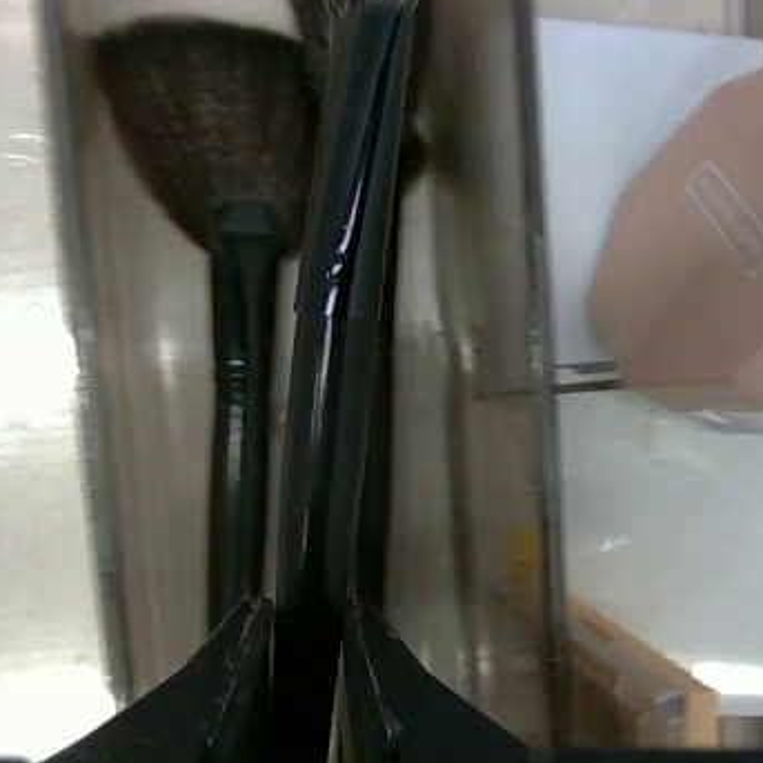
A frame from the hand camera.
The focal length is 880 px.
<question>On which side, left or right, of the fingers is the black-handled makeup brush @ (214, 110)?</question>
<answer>left</answer>
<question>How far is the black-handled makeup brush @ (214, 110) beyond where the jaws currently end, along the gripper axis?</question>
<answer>around 98 millimeters</answer>
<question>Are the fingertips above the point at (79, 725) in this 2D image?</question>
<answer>yes</answer>
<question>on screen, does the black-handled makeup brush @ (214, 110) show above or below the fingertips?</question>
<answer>above</answer>
